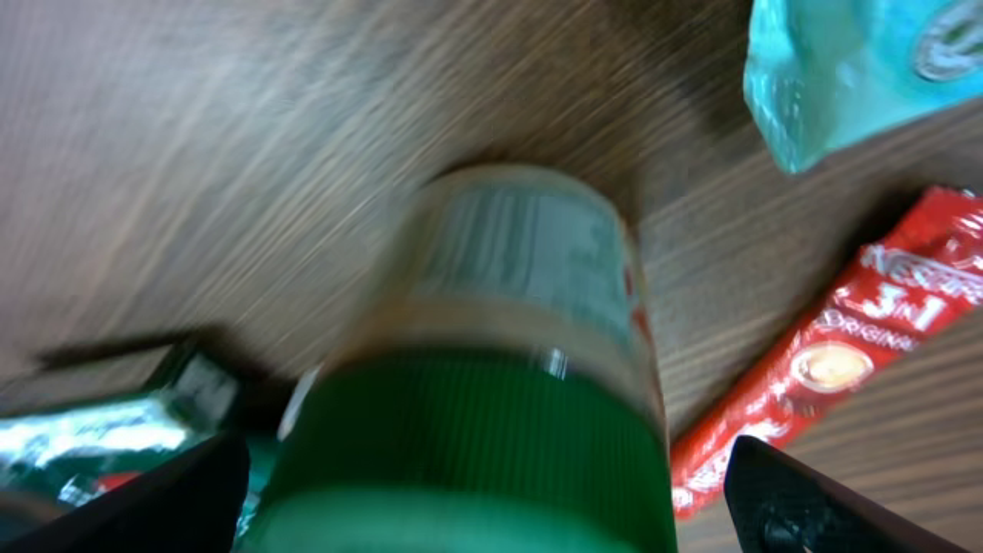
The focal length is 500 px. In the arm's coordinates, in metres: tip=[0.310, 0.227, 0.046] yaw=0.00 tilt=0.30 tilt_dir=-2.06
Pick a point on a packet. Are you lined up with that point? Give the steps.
Packet: pixel (910, 286)
Spot straight below the gripper: (518, 263)
Gap right in the picture ≈ 0.093 m
Gap up in the picture ≈ 0.011 m (as if seen from straight overhead; perspective puts the point's pixel below the landing spot)
Picture right, in the arm's axes = (cos(yaw), sin(yaw)) = (cos(0.00), sin(0.00)) = (1.000, 0.000)
Picture up, in the arm's axes = (-sin(yaw), cos(yaw)) = (0.000, 1.000)
Move = gap right · picture right + gap up · picture up = 0.093 · (1.000, 0.000) + 0.011 · (0.000, 1.000) = (0.093, 0.011) m
Goal = tip + move = (0.310, 0.227) + (0.093, 0.011) = (0.403, 0.238) m
Length of the move = √(0.093² + 0.011²) = 0.094 m
Lined up (within 0.02 m)? 0.094 ≥ 0.02, so no
